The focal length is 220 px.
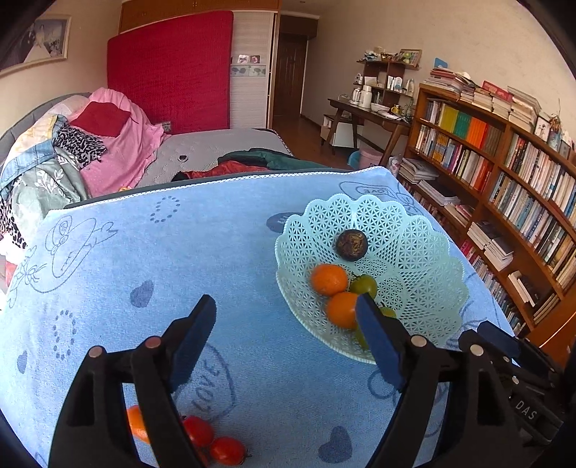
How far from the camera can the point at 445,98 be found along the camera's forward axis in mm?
994

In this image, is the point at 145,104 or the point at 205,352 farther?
the point at 145,104

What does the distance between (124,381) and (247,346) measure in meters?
0.146

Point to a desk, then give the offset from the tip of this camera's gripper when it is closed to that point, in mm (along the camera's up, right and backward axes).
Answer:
(370, 115), offset (1088, 727, -1466)

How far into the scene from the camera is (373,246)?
0.285 m

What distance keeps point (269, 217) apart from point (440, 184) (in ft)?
5.589

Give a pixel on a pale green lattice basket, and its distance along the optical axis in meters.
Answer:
(425, 252), 0.248 meters

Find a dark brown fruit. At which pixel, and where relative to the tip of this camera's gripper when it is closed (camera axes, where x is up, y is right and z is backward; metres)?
[351,245], offset (0.026, 0.080, -0.129)

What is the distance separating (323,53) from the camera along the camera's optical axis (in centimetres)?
303.1

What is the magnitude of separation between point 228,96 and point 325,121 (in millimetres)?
1362

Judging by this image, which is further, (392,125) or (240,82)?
(240,82)

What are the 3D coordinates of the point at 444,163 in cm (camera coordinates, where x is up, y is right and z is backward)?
(54.5, 115.0, -123.9)

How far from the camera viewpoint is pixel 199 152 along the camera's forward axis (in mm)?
1436

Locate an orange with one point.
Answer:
[137,423]

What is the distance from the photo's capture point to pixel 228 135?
1.806 m

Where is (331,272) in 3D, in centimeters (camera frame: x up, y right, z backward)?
(-3.4, 4.5, -21.6)

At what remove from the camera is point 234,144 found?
1588 millimetres

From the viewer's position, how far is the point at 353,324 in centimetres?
18.9

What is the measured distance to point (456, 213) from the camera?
3.867 ft

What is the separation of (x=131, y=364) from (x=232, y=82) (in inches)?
130.80

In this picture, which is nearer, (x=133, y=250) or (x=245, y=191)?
(x=133, y=250)
